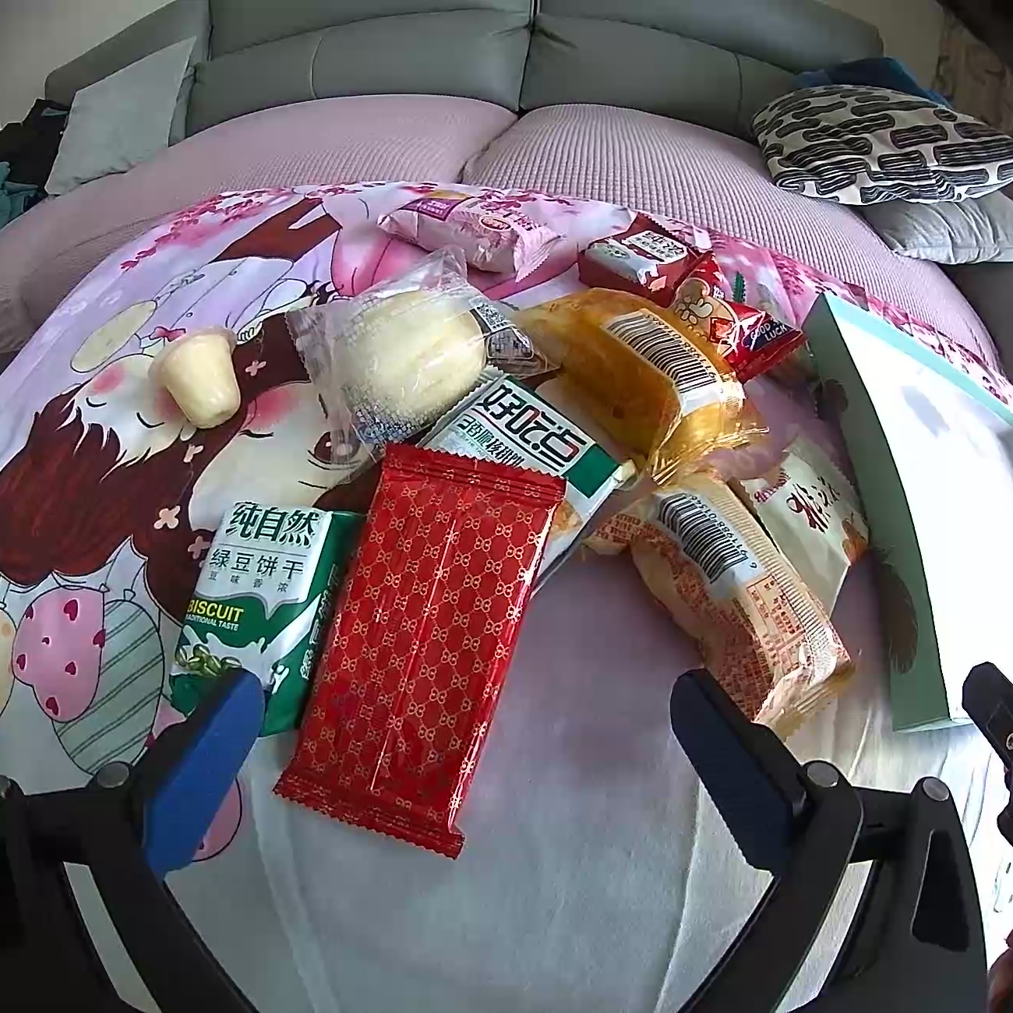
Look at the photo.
**Question:** If a robot correctly reported which side of the cream packet located at 811,523 the green biscuit pack located at 266,585 is on, what did it report, right or left? Format: JSON
**Answer:** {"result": "left"}

**Question:** If the green biscuit pack located at 266,585 drifted to the left in the image, would it gain clearance from the green-and-white packet located at 531,437? Format: JSON
**Answer:** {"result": "yes"}

**Question:** For an observer opposite the camera and looking at it, does the orange-wrapped cake appear to the left of the cream packet located at 811,523? Format: JSON
**Answer:** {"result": "no"}

**Question:** Scrolling through this picture from its upper end, which of the orange-wrapped cake or the green biscuit pack located at 266,585 do you come across first? Format: JSON
**Answer:** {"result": "the orange-wrapped cake"}

**Question:** Counting the red good-luck packet located at 733,320 and the red patterned packet located at 429,647, how many lie further left in the image than the red patterned packet located at 429,647: none or one? Format: JSON
**Answer:** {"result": "none"}

